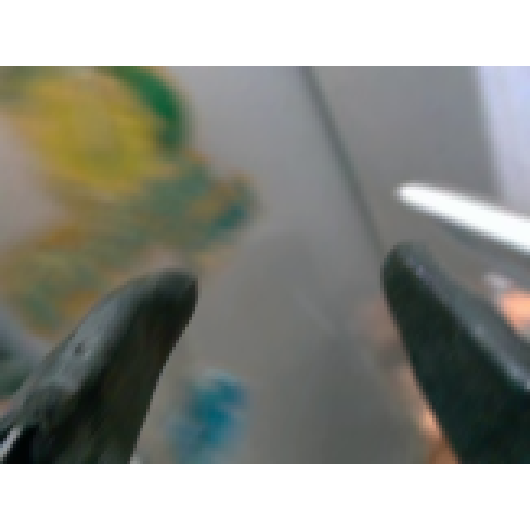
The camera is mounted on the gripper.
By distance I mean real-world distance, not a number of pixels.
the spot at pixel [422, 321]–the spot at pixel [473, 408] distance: 21 millimetres
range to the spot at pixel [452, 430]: 68 millimetres
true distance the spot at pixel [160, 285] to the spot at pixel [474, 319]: 69 millimetres
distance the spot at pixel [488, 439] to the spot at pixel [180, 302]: 76 millimetres
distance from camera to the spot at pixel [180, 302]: 94 millimetres
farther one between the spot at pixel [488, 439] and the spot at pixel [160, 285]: the spot at pixel [160, 285]
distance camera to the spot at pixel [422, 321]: 79 millimetres
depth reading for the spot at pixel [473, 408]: 65 millimetres
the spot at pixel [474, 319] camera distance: 63 millimetres
